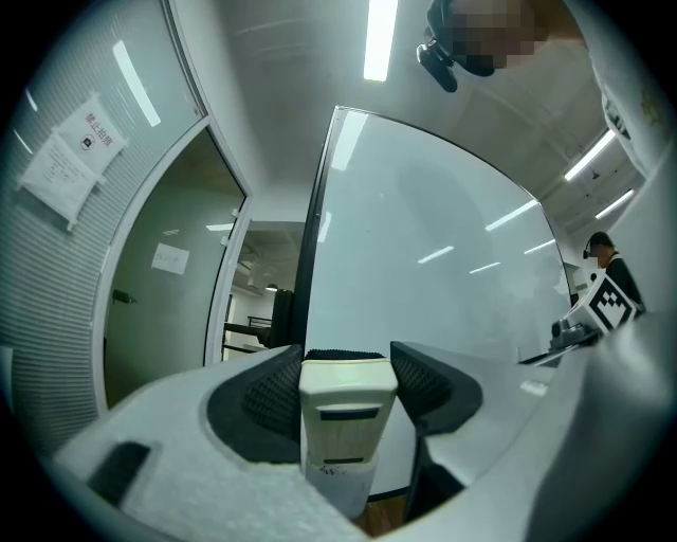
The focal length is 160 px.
1. Does the eraser at (347,412) appear closer to the camera than the surface at (203,294) in this picture?
[1] No
[2] Yes
2
2. Does the surface at (224,279) appear closer to the camera than the surface at (268,175) in this picture?
[1] No
[2] Yes
2
3. Does the surface at (422,148) appear closer to the camera than the surface at (456,222) in this picture?
[1] Yes
[2] No
2
4. Does the surface at (399,205) appear closer to the camera than the surface at (306,287) in this picture?
[1] No
[2] Yes
1
5. Estimate the real-world distance between the eraser at (347,412) and the surface at (456,222).
[1] 24.1 inches
[2] 13.9 inches
2
